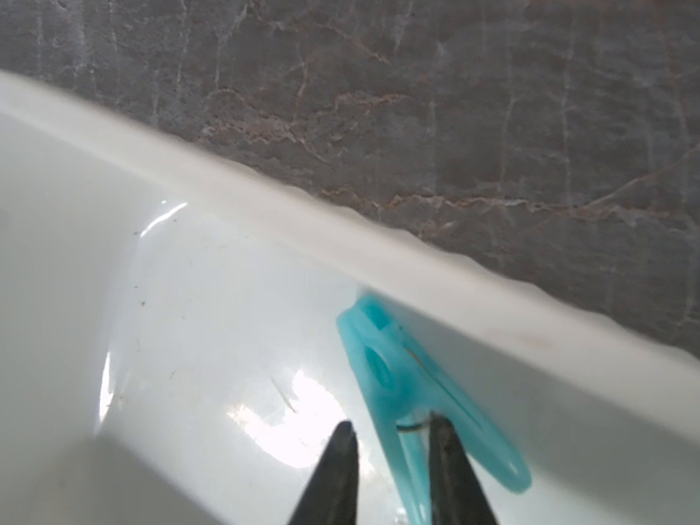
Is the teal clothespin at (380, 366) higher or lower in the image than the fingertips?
Higher
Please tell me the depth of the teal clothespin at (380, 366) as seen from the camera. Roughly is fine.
Roughly 4 in
